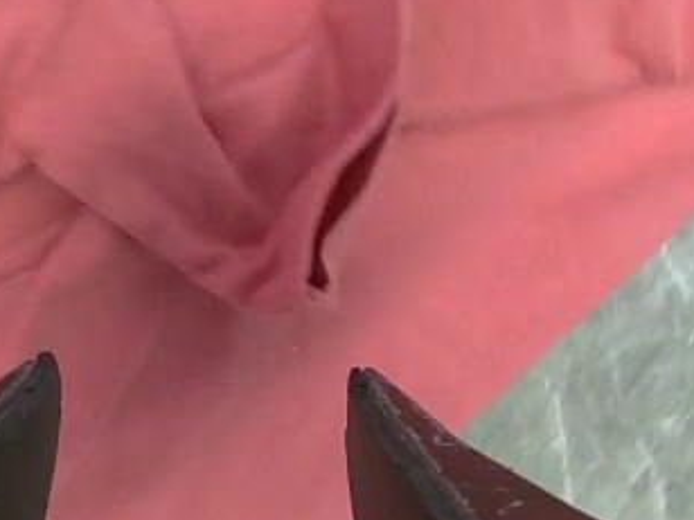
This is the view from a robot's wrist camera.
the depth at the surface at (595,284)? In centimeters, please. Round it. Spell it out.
twenty-seven centimetres
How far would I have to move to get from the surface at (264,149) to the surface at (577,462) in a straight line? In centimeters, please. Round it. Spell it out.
fifteen centimetres
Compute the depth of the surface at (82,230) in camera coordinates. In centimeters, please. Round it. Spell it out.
twenty centimetres
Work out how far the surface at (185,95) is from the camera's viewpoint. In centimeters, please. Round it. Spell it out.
twenty centimetres
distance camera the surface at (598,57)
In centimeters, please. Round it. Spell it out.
twenty-five centimetres
